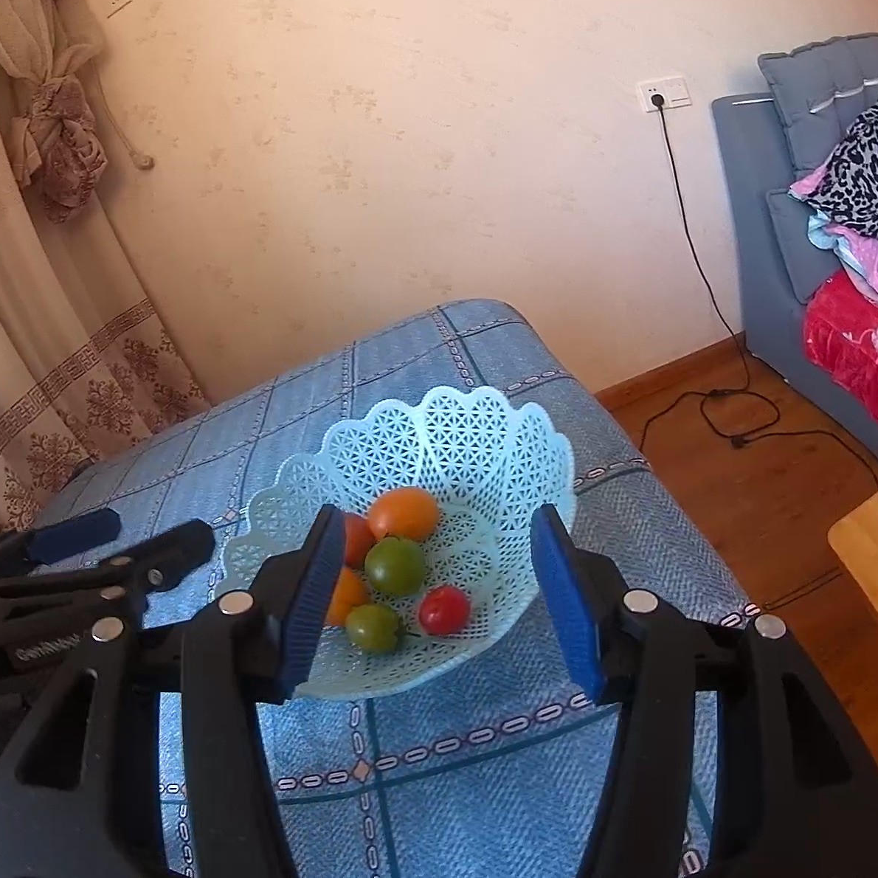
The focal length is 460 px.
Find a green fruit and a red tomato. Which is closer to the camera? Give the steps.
Green fruit: at (395, 569), depth ≈ 23.3 cm
Red tomato: at (445, 609), depth ≈ 20.6 cm
Depths: 20.6 < 23.3
Closer: red tomato
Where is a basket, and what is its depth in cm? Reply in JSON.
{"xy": [490, 460], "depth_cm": 29.0}
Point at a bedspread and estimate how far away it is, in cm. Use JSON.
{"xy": [469, 772], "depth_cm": 14.9}
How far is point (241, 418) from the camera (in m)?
0.564
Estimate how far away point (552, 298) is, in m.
1.227
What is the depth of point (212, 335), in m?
1.175
